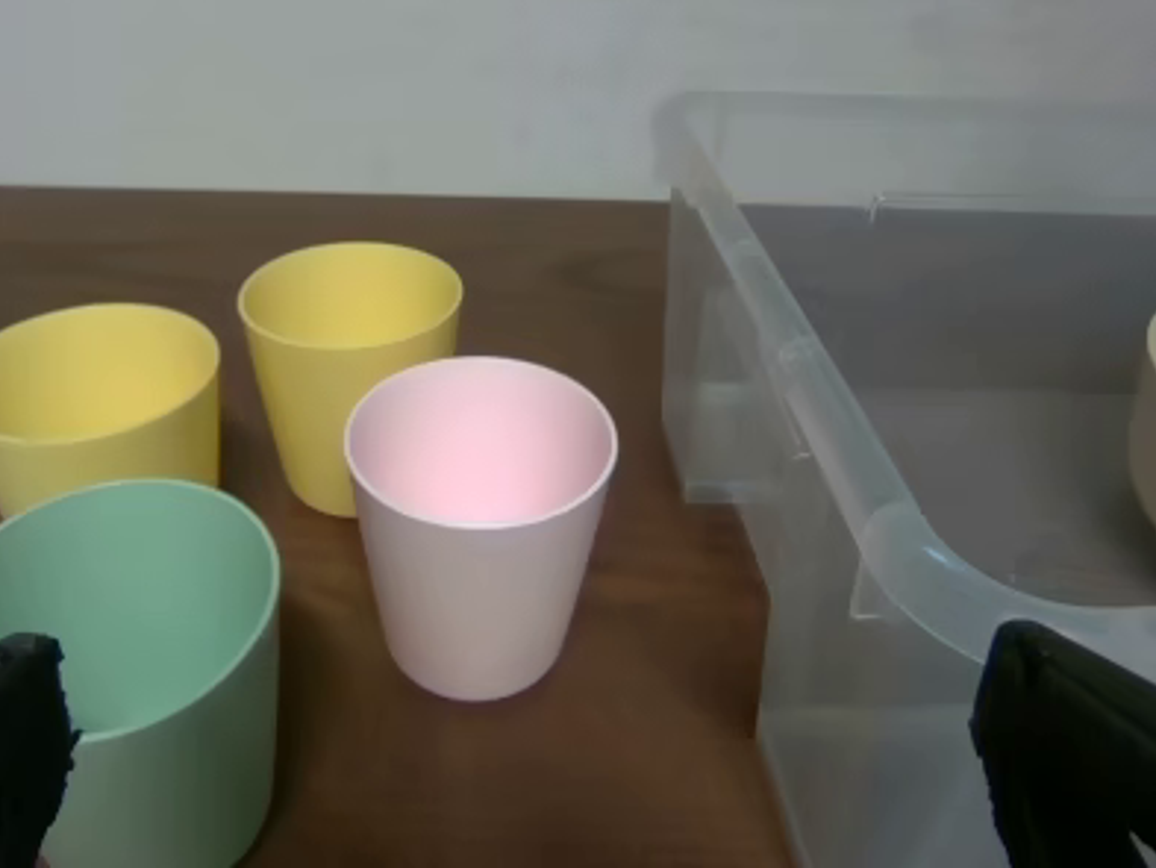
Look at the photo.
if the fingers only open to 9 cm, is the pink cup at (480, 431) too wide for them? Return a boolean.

false

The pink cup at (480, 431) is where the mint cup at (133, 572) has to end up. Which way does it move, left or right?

right

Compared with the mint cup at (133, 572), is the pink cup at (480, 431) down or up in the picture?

up

